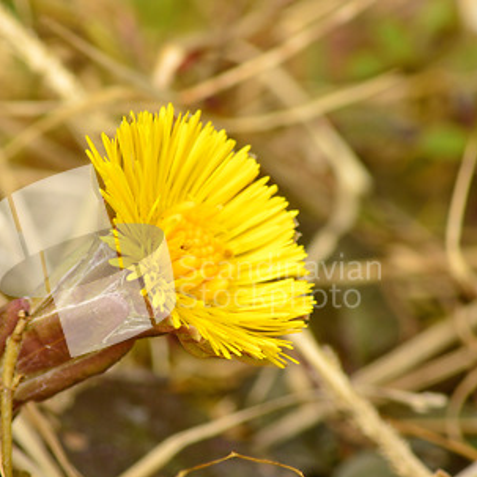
1. Compute the real length of the yellow flower head. In millimetres, please.
25 millimeters
